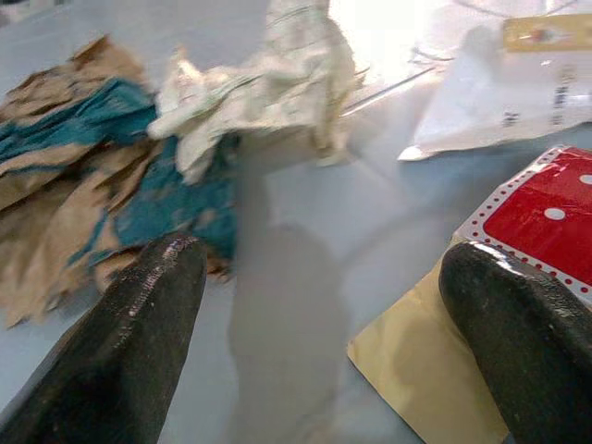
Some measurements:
how far away is pixel (x=276, y=215) from the camera in this shot 138 millimeters
Out of pixel (x=551, y=168) and pixel (x=292, y=50), which is closer in? pixel (x=551, y=168)
Pick the nearer of pixel (x=178, y=342) and pixel (x=424, y=95). pixel (x=178, y=342)
